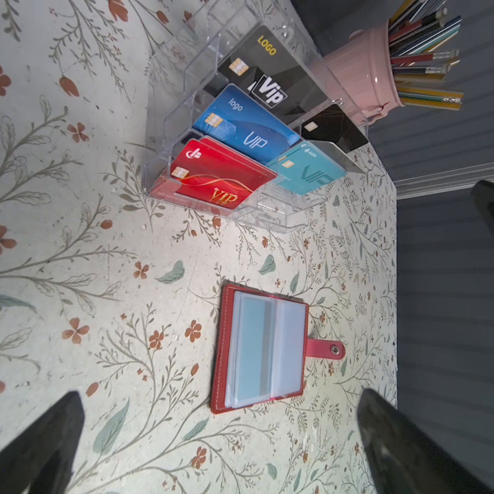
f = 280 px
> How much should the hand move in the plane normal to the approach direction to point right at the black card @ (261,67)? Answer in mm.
30 mm to the right and 105 mm up
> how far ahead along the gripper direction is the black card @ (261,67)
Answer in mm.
Around 147 mm
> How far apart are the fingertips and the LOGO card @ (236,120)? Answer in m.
Around 0.165 m
